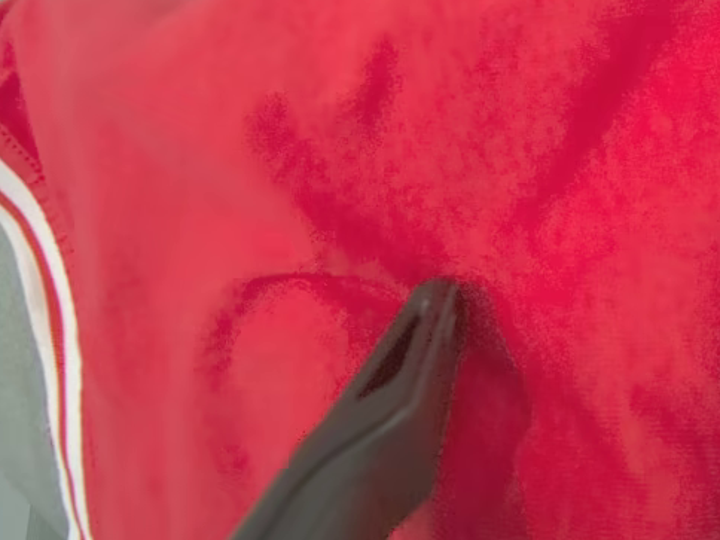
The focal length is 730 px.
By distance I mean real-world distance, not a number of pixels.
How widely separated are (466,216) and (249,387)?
0.059 meters

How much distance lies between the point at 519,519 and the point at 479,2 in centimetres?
7.3

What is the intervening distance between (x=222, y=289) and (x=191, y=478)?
0.133 ft

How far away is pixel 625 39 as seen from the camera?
86 millimetres

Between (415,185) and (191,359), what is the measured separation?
0.064 meters

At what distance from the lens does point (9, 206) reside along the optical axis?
0.219 meters

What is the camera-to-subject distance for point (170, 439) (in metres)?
0.168

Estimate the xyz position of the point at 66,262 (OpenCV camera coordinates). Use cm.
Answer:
(-6.8, -0.2, 20.1)

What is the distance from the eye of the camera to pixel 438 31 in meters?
0.104

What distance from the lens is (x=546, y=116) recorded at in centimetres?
9.5

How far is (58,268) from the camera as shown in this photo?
20.6 centimetres

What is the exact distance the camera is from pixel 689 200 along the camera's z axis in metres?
0.082

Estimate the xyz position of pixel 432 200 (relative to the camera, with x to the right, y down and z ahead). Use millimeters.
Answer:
(11, -11, 112)

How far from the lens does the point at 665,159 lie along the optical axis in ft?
0.279

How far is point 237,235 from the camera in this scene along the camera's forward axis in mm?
145

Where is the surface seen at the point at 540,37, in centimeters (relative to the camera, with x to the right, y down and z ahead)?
(2.3, -3.1, 9.3)

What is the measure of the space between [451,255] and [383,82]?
2.8cm

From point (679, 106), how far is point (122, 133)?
11.7 cm
